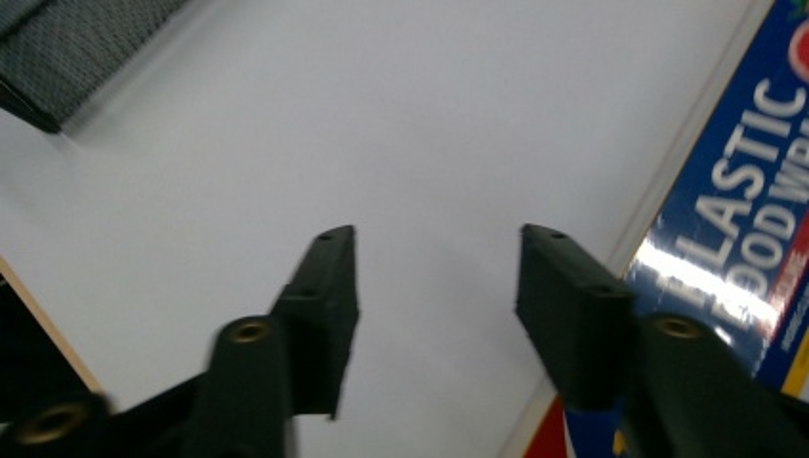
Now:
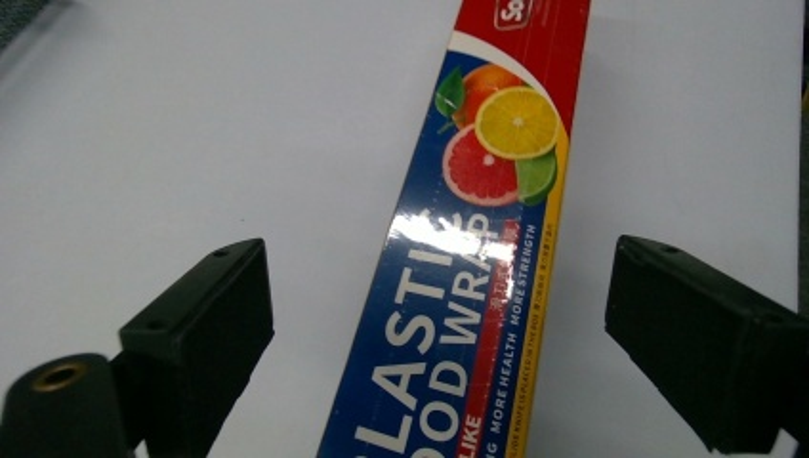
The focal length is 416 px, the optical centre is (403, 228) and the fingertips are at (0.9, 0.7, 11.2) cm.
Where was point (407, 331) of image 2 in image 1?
[734, 177]
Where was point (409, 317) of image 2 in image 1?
[738, 165]
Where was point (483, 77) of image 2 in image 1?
out of view
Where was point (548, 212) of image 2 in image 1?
out of view
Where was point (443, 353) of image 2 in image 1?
[771, 201]
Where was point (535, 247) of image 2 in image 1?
out of view
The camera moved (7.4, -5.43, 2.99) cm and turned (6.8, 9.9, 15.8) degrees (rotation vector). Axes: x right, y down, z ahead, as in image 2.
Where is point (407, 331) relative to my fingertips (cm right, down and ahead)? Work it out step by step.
Same point in image 1: (734, 177)
Lens distortion: small
Without the rotation = (734, 177) rotated by (-6.8, -9.9, -15.8) degrees = (610, 161)
Shift in x = 610 - 407 = 203 px
Pixels from centre = 610 - 403 = 207 px
Depth = (focal length × move right - pixels from centre × move ahead) / shift = (416 × 7.4 - 207 × 2.99) / 203 = (3078.4 - 618.93) / 203 = 2459.47 / 203 = 12.1 cm
Right of the camera = (x - centre x) × depth / focal length = (407 - 403) × 12.1 / 416 = 0.1 cm
Down from the camera = (y - centre y) × depth / focal length = (331 - 228) × 12.1 / 416 = 3.0 cm
Offset = (right, down, depth) - fingertips = (0.1, 3.0, 12.1) - (0.9, 0.7, 11.2) = (-0.8, 2.3, 0.9) cm
Between the fingers? no
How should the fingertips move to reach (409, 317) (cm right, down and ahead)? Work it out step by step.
Same point in image 1: (738, 165)
Lens distortion: small
Without the rotation = (738, 165) rotated by (-6.8, -9.9, -15.8) degrees = (610, 150)
Shift in x = 610 - 409 = 201 px
Pixels from centre = 610 - 403 = 207 px
Depth = (focal length × move right - pixels from centre × move ahead) / shift = (416 × 7.4 - 207 × 2.99) / 201 = (3078.4 - 618.93) / 201 = 2459.47 / 201 = 12.2 cm
Right of the camera = (x - centre x) × depth / focal length = (409 - 403) × 12.2 / 416 = 0.2 cm
Down from the camera = (y - centre y) × depth / focal length = (317 - 228) × 12.2 / 416 = 2.6 cm
Offset = (right, down, depth) - fingertips = (0.2, 2.6, 12.2) - (0.9, 0.7, 11.2) = (-0.7, 1.9, 1.0) cm
Between the fingers? no
